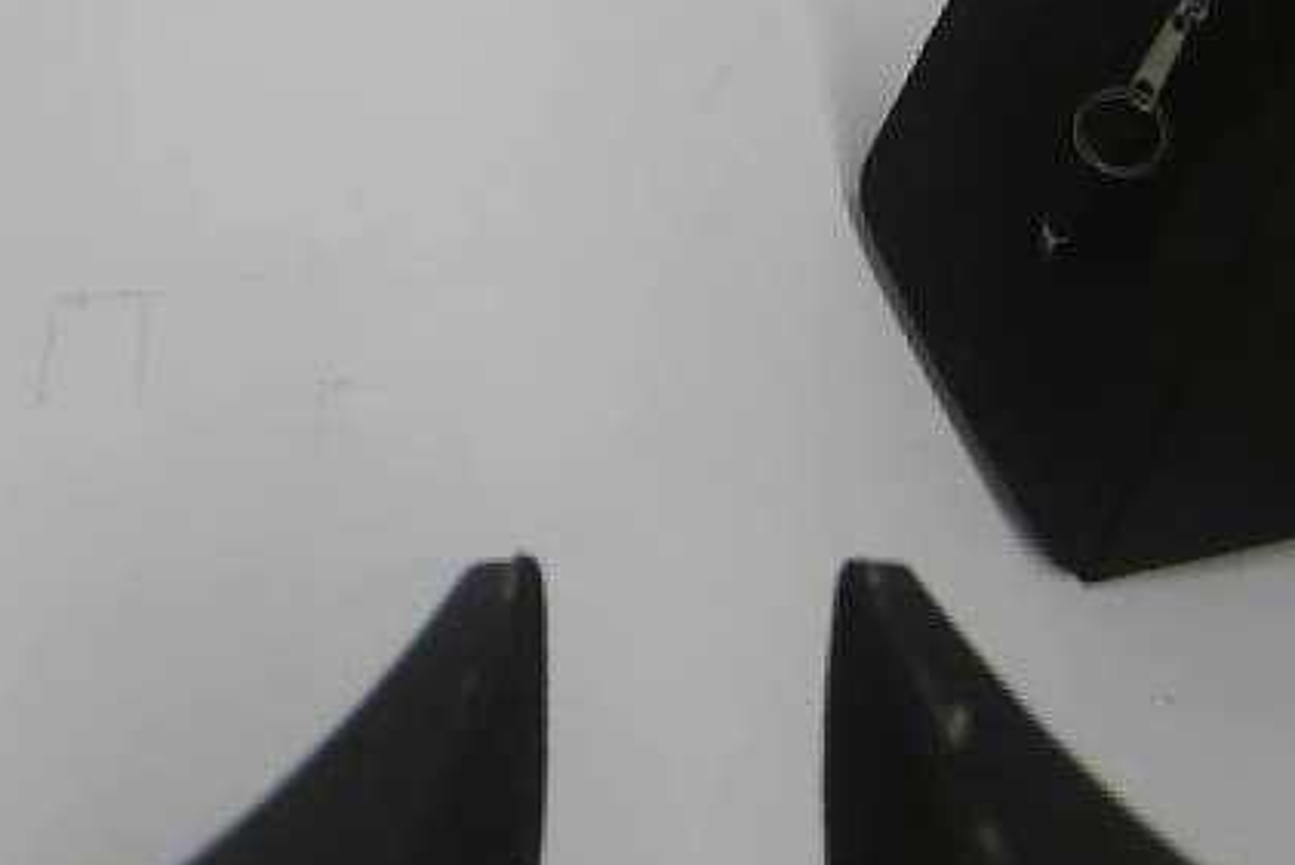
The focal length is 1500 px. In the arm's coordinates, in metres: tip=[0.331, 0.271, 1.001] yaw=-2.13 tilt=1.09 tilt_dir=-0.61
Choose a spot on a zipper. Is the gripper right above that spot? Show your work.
Zipper: at (1148, 90)
Going straight down, the gripper lands: below the picture
Gap right in the picture ≈ 0.113 m
Gap up in the picture ≈ 0.198 m
Picture right, in the arm's axes = (cos(yaw), sin(yaw)) = (cos(-2.13), sin(-2.13)) = (-0.531, -0.848)
Picture up, in the arm's axes = (-sin(yaw), cos(yaw)) = (0.848, -0.531)
Move = gap right × picture right + gap up × picture up = 0.113 × (-0.531, -0.848) + 0.198 × (0.848, -0.531) = (0.108, -0.201) m
Goal = tip + move = (0.331, 0.271) + (0.108, -0.201) = (0.439, 0.070) m
Length of the move = √(0.108² + (-0.201)²) = 0.228 m
Lined up (within 0.02 m)? 0.228 ≥ 0.02, so no
